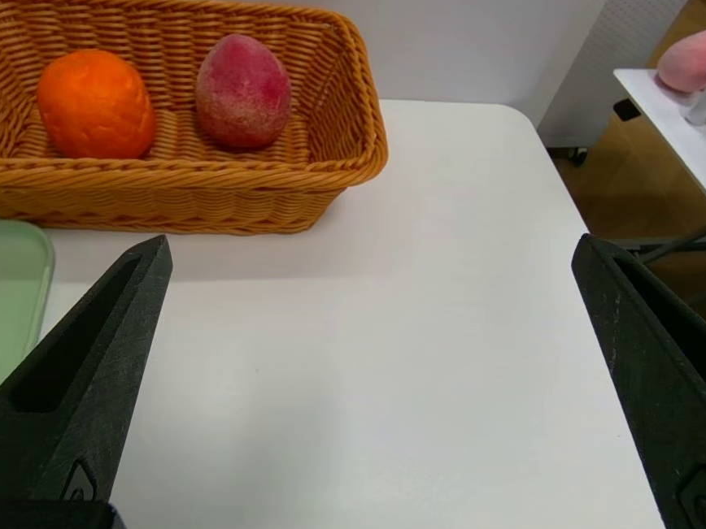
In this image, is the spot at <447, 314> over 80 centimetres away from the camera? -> No.
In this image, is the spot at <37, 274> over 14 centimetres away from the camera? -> Yes.
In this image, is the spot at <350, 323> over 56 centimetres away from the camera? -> No.
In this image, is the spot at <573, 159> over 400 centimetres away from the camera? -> No.
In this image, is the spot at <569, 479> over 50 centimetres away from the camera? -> No.
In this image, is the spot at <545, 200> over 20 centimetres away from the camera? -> Yes.
